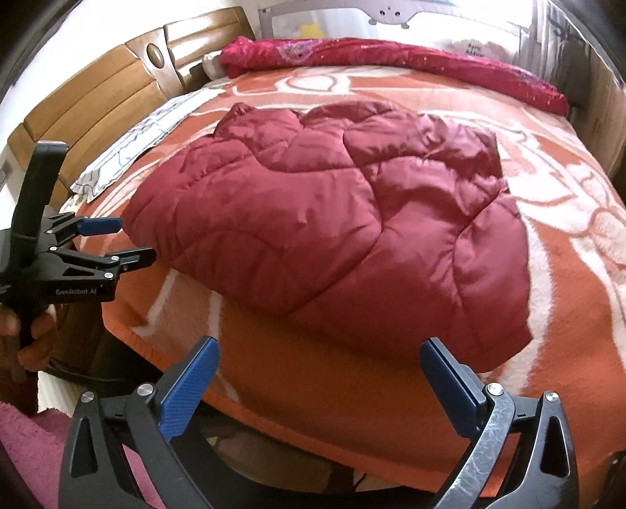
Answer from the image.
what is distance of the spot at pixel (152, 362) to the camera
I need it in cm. Approximately 27cm
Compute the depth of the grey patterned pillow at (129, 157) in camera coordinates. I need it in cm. Approximately 56cm
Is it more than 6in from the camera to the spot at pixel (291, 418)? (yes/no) Yes
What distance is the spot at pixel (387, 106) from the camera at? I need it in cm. Approximately 27cm
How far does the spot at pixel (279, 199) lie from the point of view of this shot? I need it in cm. Approximately 18cm
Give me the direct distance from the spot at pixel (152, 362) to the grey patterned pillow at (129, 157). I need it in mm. Approximately 714mm
